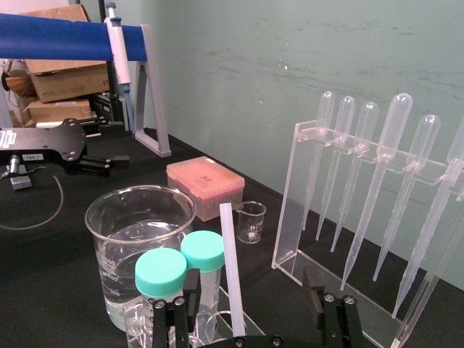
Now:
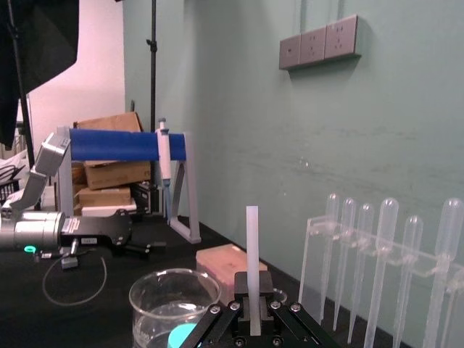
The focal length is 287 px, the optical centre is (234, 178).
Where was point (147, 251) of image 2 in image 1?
[107, 166]
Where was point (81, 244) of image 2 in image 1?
[23, 161]
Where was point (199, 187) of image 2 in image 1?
[166, 97]
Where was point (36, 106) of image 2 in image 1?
out of view
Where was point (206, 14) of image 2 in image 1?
out of view
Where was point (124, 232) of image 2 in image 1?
[76, 145]
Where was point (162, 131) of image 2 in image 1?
[112, 21]
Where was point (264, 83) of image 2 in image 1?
out of view
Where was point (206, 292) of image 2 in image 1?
[180, 209]
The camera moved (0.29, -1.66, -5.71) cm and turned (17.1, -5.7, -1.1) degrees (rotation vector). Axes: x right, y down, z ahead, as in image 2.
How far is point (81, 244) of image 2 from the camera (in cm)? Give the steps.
In image 1: (23, 161)
Lens distortion: small
Without the rotation = (23, 161) rotated by (-17.1, 5.7, 1.1) degrees = (59, 243)
Disparity in x = 59 - 81 = -22 px
Pixels from centre = 59 - 234 = -175 px
Depth = (focal length * move right - pixels from centre * move ahead) / disparity = (287 * 0.29 - (-175) * (-5.71)) / (-22) = (83.23 - 999.25) / (-22) = -916.02 / (-22) = 41.6 cm
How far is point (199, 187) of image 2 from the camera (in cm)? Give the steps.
In image 1: (166, 97)
Lens distortion: small
Without the rotation = (166, 97) rotated by (-17.1, 5.7, 1.1) degrees = (198, 184)
Disparity in y = 184 - 187 = -3 px, too small to triangulate
Depth by eye ≈ 145.7 cm
